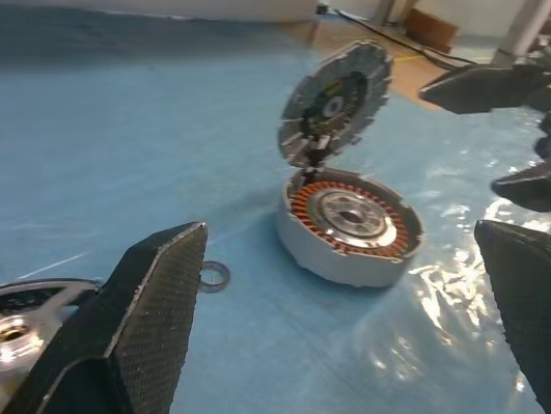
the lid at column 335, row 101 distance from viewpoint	251 millimetres
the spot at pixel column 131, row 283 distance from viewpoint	73 millimetres
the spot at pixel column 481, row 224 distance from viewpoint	100 millimetres
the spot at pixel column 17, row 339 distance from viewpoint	151 millimetres
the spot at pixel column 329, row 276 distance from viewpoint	231 millimetres
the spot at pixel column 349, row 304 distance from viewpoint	235 millimetres
